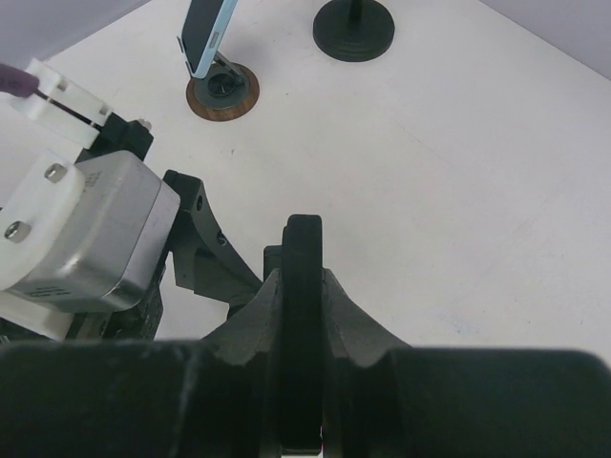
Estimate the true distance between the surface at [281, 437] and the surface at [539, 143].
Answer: Approximately 48.2 cm.
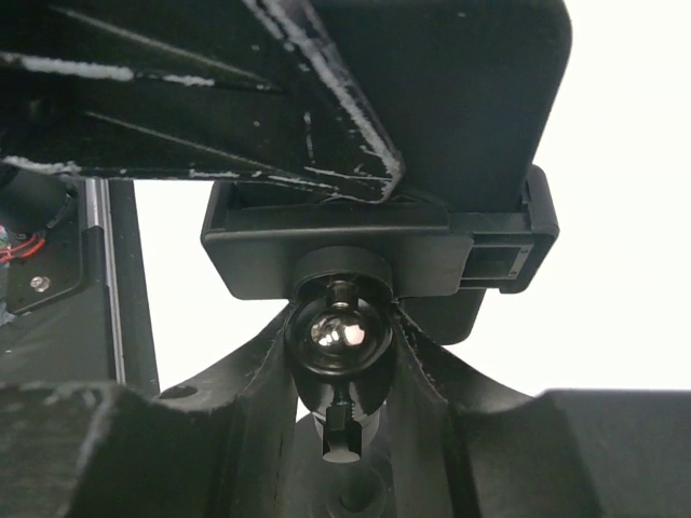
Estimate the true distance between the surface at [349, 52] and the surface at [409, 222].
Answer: Approximately 4.6 cm.
